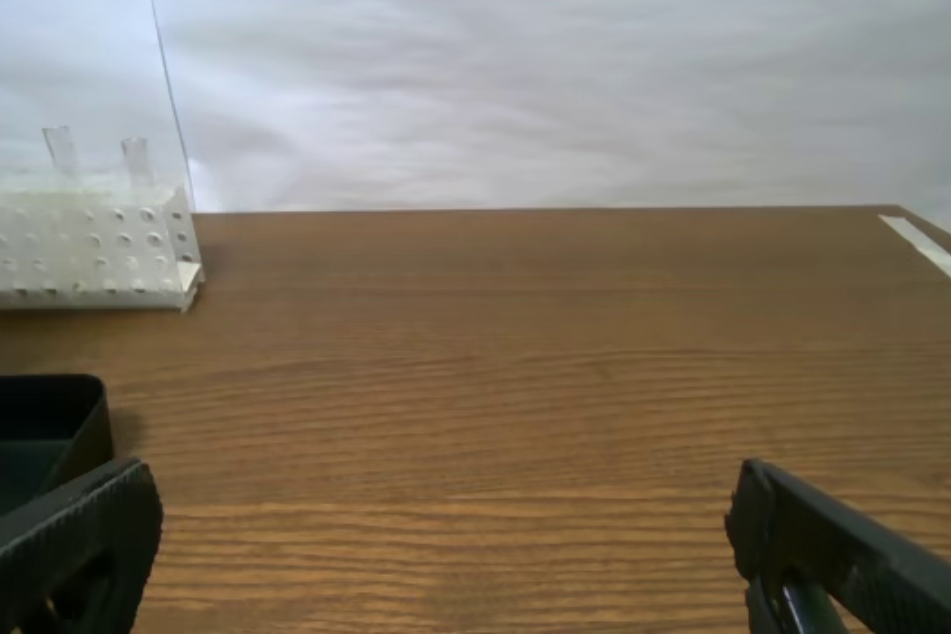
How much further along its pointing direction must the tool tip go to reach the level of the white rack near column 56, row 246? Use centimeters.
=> Roughly 29 cm
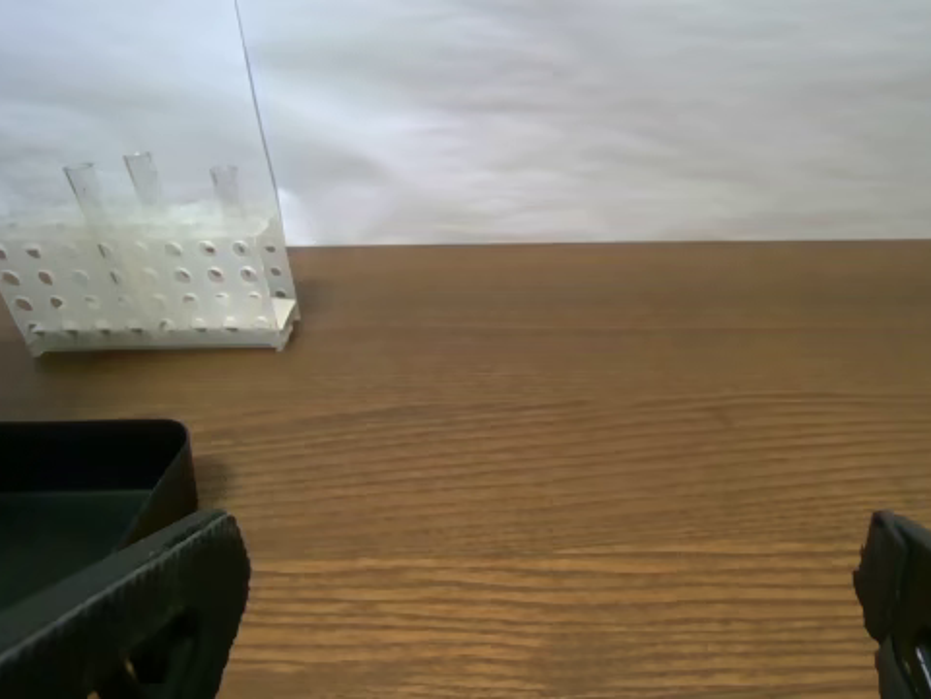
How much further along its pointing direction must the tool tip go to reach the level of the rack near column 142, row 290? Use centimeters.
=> Roughly 29 cm
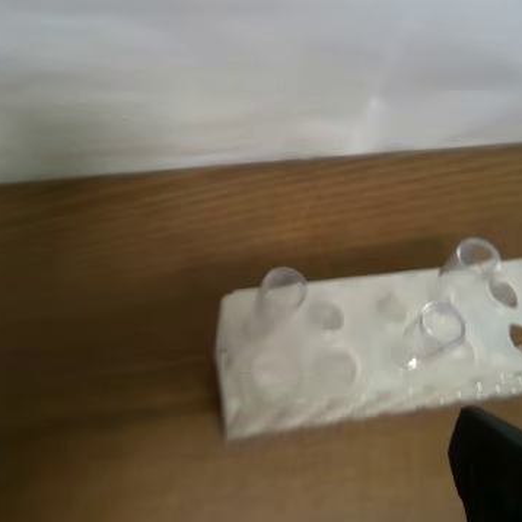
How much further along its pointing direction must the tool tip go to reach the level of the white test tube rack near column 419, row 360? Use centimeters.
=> Roughly 10 cm
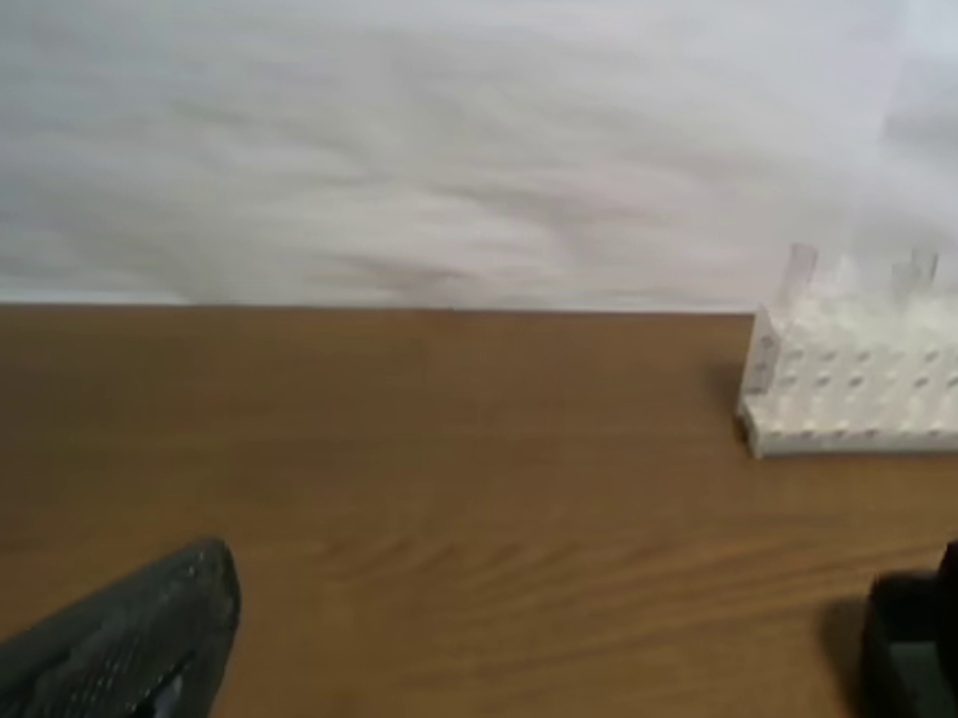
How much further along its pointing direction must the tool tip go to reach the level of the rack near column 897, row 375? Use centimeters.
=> Roughly 32 cm
